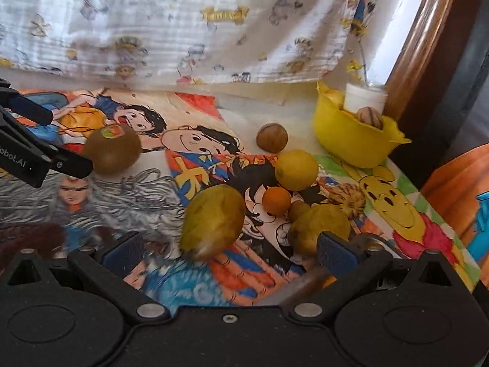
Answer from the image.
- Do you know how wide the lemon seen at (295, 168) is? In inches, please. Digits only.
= 2.2
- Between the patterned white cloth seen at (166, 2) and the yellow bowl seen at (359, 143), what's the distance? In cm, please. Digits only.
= 37.5
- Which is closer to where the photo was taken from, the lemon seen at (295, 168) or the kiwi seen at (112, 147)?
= kiwi
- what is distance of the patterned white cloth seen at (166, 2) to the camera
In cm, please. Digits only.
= 29.3
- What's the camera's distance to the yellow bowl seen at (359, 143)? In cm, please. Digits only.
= 42.4
